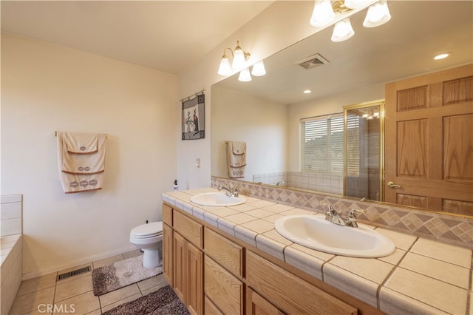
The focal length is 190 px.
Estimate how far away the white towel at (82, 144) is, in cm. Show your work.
Edges: (63, 141), (98, 143)
Real span: about 38.2 cm
Span in the image = sqrt((98 - 63)^2 + (143 - 141)^2) = 35 px
Distance from the camera = focal length * real span / span in the image = 190 * 38.2 / 35 = 207.4 cm
